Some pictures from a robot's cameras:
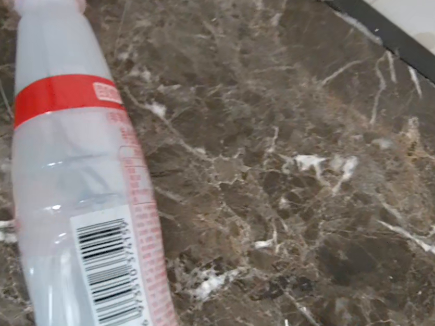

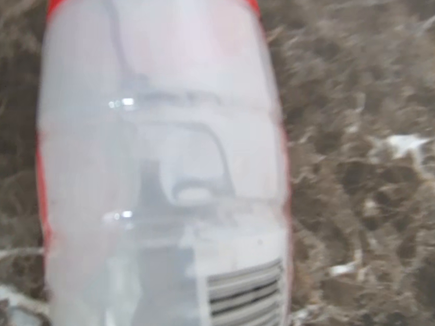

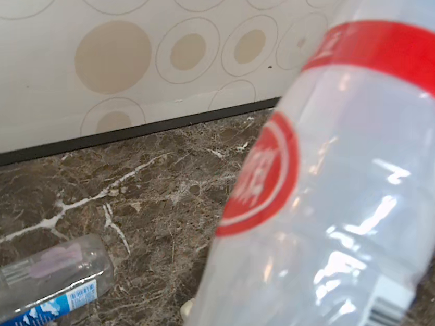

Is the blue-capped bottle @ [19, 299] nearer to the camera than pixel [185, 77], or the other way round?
the blue-capped bottle @ [19, 299]
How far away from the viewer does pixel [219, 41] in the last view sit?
approx. 531 mm
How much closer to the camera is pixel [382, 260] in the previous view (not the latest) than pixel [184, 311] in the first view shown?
40 mm
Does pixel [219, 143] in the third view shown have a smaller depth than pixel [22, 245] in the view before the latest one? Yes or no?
no
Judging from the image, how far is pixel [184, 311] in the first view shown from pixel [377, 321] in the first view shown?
approx. 124 mm
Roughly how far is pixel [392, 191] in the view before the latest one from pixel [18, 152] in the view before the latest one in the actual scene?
approx. 141 mm
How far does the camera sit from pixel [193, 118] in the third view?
approx. 591 mm
